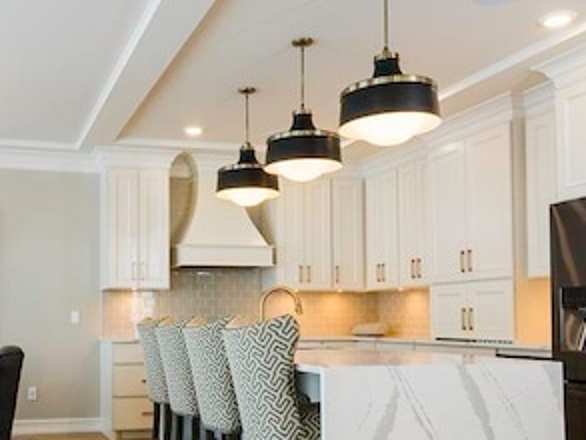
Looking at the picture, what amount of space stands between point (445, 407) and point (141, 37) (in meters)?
2.40

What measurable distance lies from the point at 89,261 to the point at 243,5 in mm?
3445

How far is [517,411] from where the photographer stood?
2.92m

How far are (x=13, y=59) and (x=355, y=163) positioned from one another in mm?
3665

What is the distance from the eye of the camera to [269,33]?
4141 mm

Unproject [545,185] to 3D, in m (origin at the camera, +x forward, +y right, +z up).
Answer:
(5.17, 1.59, 0.20)

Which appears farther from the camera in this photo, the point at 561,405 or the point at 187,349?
the point at 187,349

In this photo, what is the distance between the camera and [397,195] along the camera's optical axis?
669 centimetres

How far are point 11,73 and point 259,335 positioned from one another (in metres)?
2.69

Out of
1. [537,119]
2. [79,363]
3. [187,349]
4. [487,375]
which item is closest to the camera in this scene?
[487,375]

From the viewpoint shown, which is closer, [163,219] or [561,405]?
[561,405]

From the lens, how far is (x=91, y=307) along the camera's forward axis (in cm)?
642

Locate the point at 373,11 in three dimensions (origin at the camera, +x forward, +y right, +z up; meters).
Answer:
(3.97, 0.38, 1.04)

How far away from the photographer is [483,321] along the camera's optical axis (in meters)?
5.41

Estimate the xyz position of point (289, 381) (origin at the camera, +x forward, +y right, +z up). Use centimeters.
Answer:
(283, -2, -62)

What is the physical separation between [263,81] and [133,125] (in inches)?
54.6

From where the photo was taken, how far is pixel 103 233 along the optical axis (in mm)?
6327

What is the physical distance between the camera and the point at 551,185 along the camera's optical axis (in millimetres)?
5110

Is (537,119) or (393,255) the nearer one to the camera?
(537,119)

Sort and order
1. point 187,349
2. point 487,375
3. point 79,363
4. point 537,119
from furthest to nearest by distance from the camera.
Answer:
point 79,363 > point 537,119 > point 187,349 > point 487,375

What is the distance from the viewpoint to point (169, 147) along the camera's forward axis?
6445mm

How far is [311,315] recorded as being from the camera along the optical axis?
7185 mm

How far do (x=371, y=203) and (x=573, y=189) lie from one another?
271 cm
